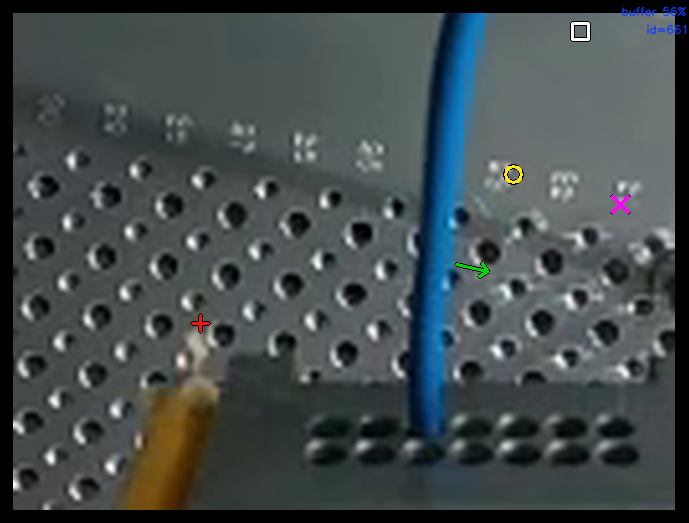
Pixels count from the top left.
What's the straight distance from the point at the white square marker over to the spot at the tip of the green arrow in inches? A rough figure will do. 3
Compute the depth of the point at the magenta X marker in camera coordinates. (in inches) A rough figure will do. 18
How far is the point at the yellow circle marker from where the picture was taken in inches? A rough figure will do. 18
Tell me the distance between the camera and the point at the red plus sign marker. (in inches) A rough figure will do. 19
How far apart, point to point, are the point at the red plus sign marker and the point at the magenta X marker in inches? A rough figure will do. 5
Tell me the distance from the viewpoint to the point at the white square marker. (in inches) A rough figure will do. 18
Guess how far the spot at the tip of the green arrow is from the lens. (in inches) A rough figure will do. 19
